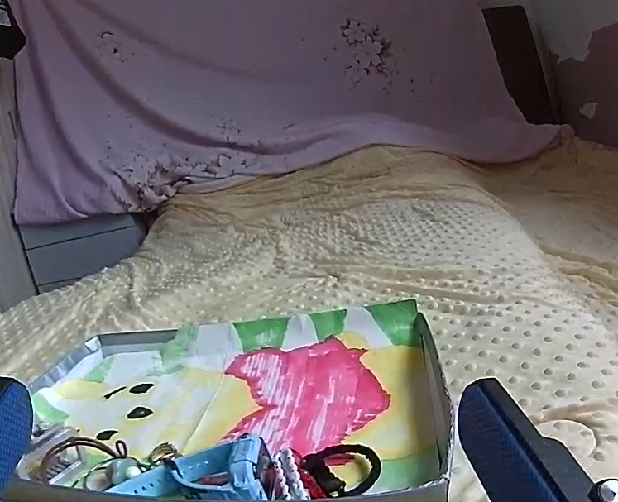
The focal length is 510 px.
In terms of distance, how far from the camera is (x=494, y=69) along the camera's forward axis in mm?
1660

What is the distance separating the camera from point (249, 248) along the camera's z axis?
89.3 centimetres

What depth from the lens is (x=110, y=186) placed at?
56.78 inches

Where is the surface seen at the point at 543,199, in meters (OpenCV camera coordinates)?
(0.529, -0.110, 1.056)

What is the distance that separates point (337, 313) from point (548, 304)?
220 millimetres

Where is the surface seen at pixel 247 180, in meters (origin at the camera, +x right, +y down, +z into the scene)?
(-0.175, -0.203, 1.454)

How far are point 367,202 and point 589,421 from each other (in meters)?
0.838

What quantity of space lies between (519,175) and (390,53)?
0.677 m

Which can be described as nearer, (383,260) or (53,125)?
(383,260)

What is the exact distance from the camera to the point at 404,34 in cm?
167.9

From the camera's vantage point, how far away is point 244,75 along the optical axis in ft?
5.602

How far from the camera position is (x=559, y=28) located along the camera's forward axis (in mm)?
1519

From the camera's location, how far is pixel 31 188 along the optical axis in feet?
4.855

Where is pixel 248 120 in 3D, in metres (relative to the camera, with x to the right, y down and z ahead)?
(-0.190, -0.422, 1.601)

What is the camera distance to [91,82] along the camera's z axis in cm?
161.6

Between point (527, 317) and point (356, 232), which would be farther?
point (356, 232)

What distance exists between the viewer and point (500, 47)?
5.461ft

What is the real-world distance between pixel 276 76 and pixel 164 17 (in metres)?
0.485

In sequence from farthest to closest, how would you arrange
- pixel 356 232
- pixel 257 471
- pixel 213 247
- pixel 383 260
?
pixel 213 247 > pixel 356 232 > pixel 383 260 > pixel 257 471

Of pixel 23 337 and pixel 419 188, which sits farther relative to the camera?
pixel 419 188

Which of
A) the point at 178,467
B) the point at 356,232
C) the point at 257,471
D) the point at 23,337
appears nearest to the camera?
the point at 257,471

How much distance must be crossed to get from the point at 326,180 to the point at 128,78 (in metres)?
0.832

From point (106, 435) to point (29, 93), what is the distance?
1592mm
